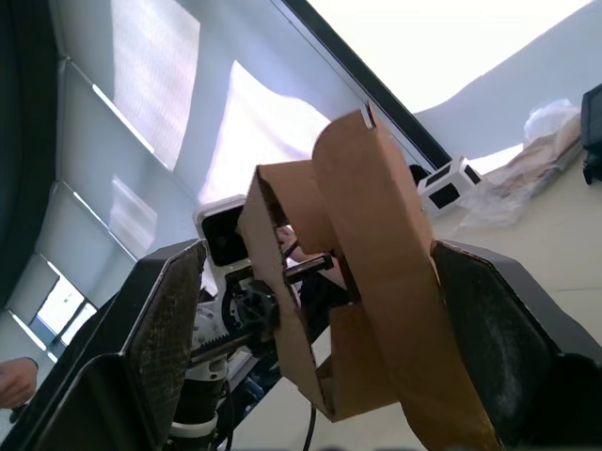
1. How far does the camera sit from the point at (x=366, y=244)?
I'd say 97mm.
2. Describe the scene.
A tilted wrist-camera view shows black gripper fingers around an open brown cardboard piece above a pale surface. Behind it are a white and black robotic device, some clear plastic and light-coloured walls. Bright patches of light fall across the background.
3. I'd like to know which is nearer the camera: pixel (x=466, y=88) or pixel (x=581, y=21).
I'd say pixel (x=581, y=21).
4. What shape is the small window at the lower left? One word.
Rectangular
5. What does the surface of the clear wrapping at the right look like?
It looks crinkled and shiny.
6. Looking at this photo, what's the depth of pixel (x=365, y=88)?
The depth is 1028mm.
7. How much distance separates the camera from pixel (x=499, y=203)?
Estimated at 575mm.
